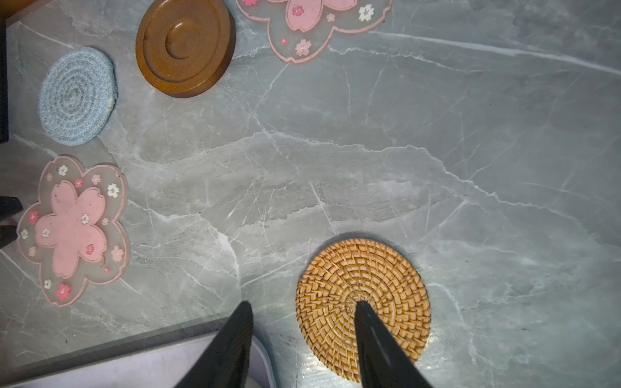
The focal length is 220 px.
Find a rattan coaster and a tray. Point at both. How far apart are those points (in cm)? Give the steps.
Rattan coaster: pixel (363, 275), depth ≈ 18.5 cm
Tray: pixel (134, 366), depth ≈ 21.7 cm
Offset in the image plane ≈ 24.0 cm
Depth offset = 21.7 - 18.5 = 3.2 cm
Distance = √(offset in the image plane² + depth offset²) = √(24.0² + 3.2²) = 24.2 cm
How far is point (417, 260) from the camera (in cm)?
18.2
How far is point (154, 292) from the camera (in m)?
0.222
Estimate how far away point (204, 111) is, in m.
0.226
